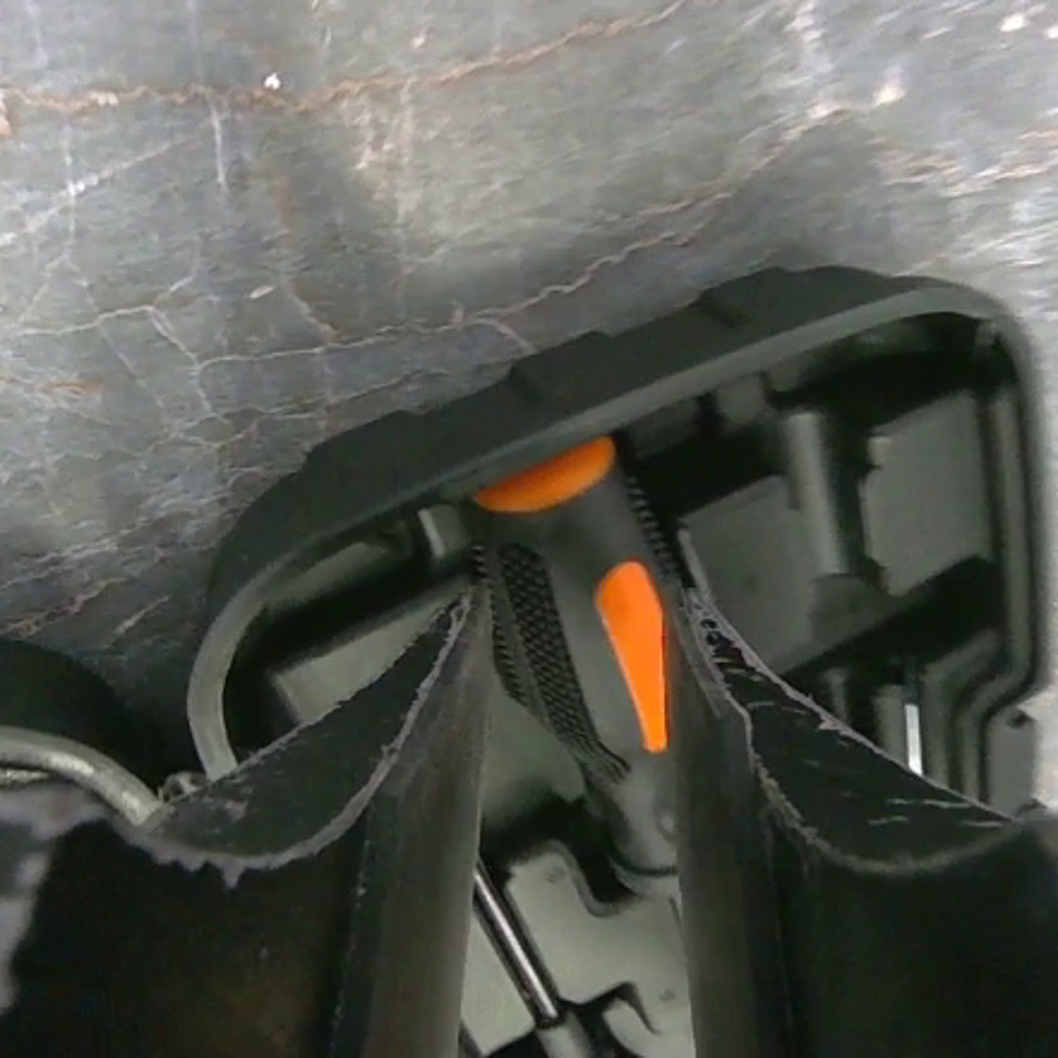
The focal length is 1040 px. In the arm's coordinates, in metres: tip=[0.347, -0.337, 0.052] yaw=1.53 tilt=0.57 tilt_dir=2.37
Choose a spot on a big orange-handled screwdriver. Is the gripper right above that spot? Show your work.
Big orange-handled screwdriver: at (569, 552)
Going straight down, the gripper lands at: (554, 585)
Error right in the image ≈ 0.003 m
Error up in the image ≈ 0.005 m
Image right, in the arm's axes = (cos(yaw), sin(yaw)) = (cos(1.53), sin(1.53)) = (0.041, 0.999)
Image up, in the arm's axes = (-sin(yaw), cos(yaw)) = (-0.999, 0.041)
Move = error right × image right + error up × image up = 0.003 × (0.041, 0.999) + 0.005 × (-0.999, 0.041) = (-0.005, 0.003) m
New position = tip + move = (0.347, -0.337) + (-0.005, 0.003) = (0.342, -0.334) m
Length of the move = √((-0.005)² + 0.003²) = 0.006 m
Lined up (within 0.02 m)? 0.006 < 0.02, so yes
